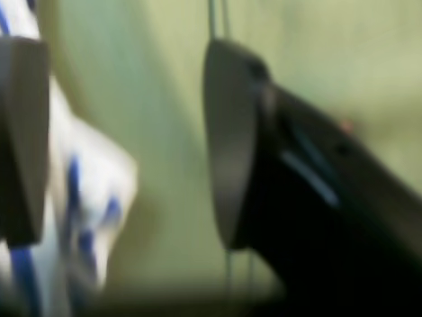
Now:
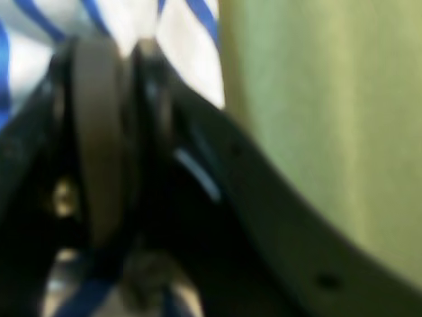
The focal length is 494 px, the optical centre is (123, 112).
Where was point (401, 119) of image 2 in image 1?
out of view
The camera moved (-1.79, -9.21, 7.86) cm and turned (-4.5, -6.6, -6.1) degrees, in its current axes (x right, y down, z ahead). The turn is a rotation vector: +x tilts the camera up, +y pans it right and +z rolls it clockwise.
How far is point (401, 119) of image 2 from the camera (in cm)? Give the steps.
In image 1: out of view, so can't triangulate
Depth by eye ~ 13.0 cm
